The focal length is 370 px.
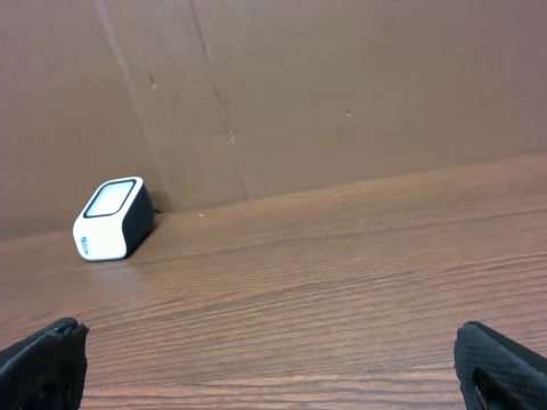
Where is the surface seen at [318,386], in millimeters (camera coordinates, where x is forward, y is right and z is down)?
(292, 36, 144)

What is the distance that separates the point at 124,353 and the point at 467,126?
0.557m

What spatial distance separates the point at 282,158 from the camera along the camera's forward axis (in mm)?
622

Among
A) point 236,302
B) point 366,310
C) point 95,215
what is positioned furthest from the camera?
point 95,215

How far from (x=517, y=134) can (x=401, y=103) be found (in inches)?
7.35

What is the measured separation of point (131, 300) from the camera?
1.514ft

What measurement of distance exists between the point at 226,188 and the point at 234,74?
19.6 centimetres

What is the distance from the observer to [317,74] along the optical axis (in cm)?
55.4

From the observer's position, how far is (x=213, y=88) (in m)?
0.583

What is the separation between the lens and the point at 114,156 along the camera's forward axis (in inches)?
25.99

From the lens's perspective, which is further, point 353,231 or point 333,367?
point 353,231

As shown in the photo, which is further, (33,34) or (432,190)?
(33,34)

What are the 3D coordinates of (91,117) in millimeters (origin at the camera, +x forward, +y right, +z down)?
(631, -310, -149)

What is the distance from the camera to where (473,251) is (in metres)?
0.392

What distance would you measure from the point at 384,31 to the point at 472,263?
0.341 metres

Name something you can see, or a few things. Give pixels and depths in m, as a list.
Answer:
- cardboard wall (373, 91): 0.556 m

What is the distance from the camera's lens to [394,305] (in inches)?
13.77

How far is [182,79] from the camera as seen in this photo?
0.582m
